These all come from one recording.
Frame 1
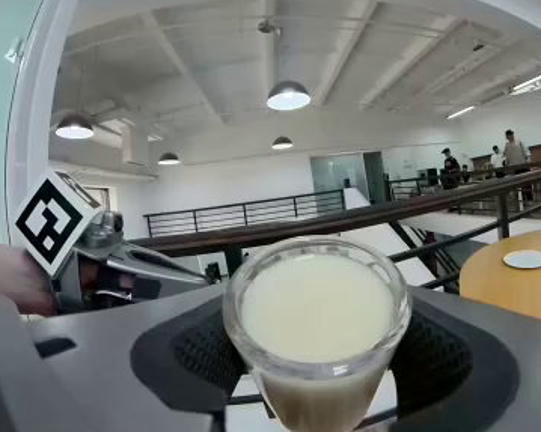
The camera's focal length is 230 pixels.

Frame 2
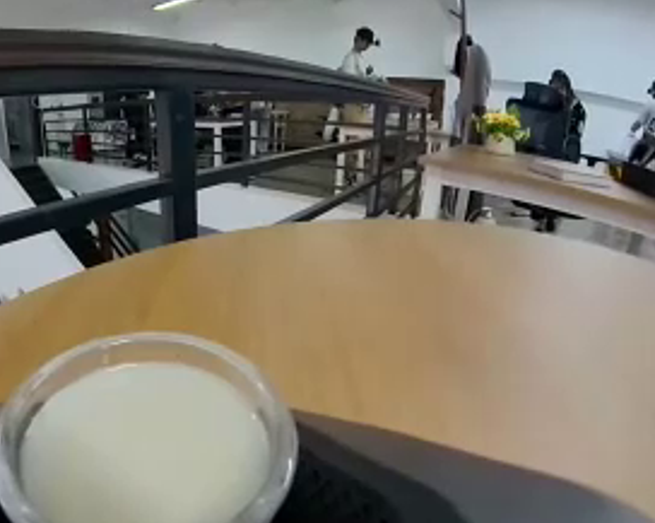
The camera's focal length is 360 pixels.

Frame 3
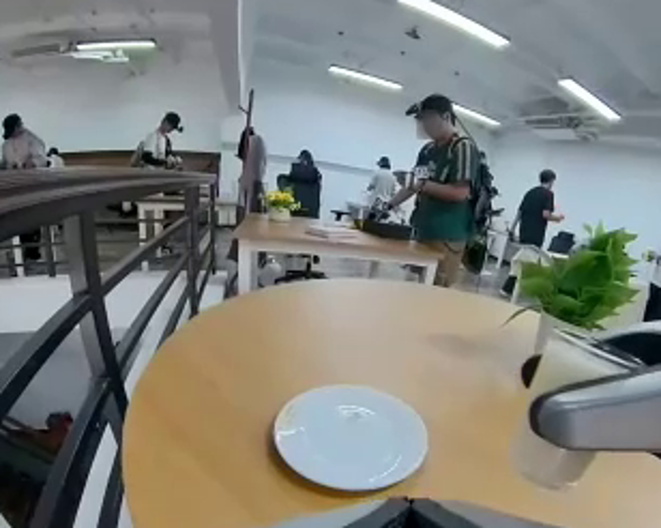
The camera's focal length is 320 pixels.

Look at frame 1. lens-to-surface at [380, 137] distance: 616 cm
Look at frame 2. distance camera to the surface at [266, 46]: 616 cm
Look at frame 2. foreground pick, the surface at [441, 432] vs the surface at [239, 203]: The surface at [441, 432]
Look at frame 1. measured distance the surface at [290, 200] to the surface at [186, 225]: 317 cm
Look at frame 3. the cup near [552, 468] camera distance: 11 cm
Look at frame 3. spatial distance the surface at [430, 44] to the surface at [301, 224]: 444 cm
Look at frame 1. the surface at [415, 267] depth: 323 cm
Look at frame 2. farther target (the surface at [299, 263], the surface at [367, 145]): The surface at [367, 145]
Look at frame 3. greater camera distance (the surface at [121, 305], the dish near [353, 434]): The surface at [121, 305]
